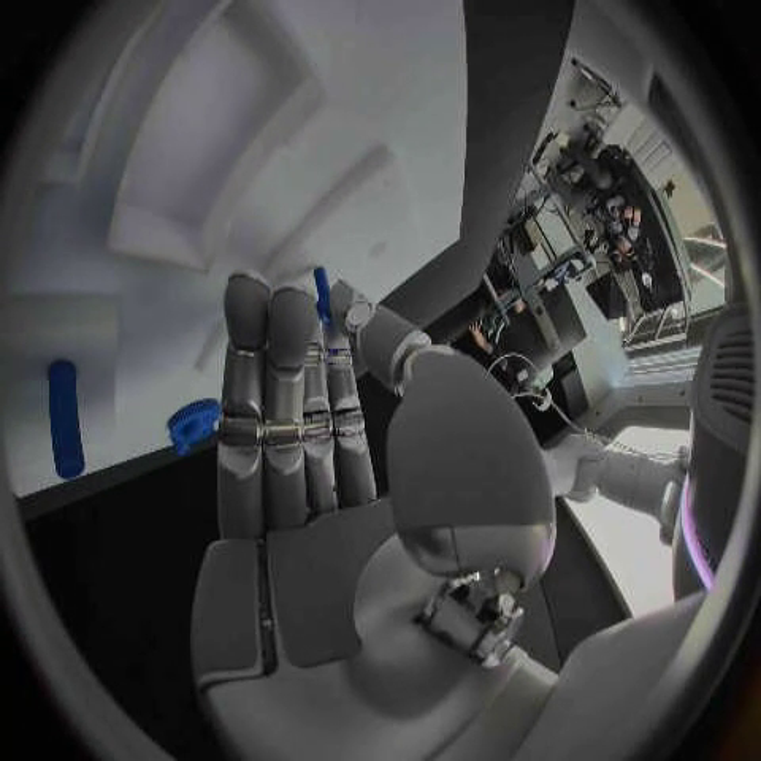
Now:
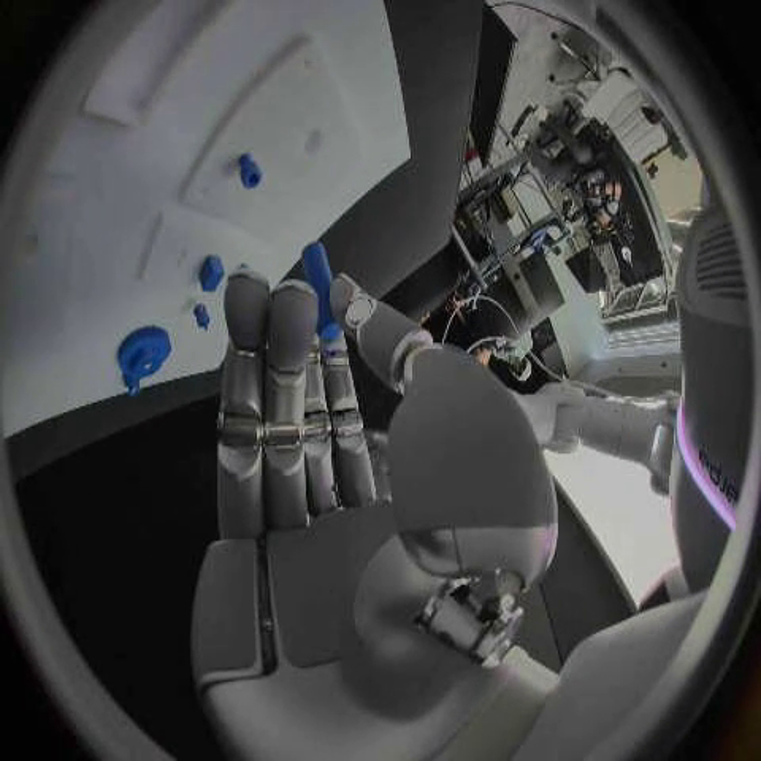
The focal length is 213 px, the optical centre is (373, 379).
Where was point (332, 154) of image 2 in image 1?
[394, 250]
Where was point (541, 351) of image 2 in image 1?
[562, 379]
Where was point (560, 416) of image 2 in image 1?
[581, 470]
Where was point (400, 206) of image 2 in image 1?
[442, 273]
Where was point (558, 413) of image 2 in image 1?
[579, 467]
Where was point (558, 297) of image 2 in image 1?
[580, 330]
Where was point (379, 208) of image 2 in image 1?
[424, 278]
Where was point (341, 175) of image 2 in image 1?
[398, 263]
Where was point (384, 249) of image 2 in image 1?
[421, 305]
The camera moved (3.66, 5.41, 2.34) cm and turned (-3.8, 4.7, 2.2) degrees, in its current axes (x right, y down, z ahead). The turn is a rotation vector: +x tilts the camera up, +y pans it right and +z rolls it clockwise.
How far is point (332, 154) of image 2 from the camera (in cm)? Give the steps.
Match in image 1: (394, 250)
Lens distortion: too large to triangulate
Estimated depth ≈ 14.4 cm
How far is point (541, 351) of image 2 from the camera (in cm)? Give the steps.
Match in image 1: (562, 379)
Lens distortion: too large to triangulate
Estimated depth ≈ 270.6 cm
